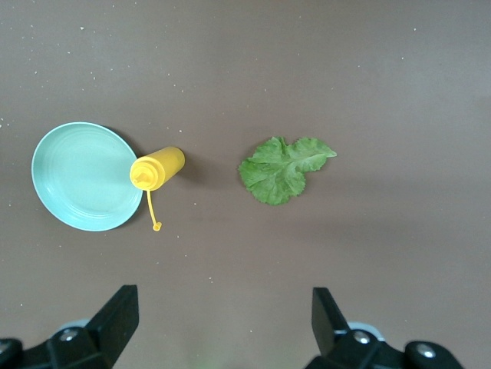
nearer jaws the mustard bottle vs the lettuce leaf: The mustard bottle.
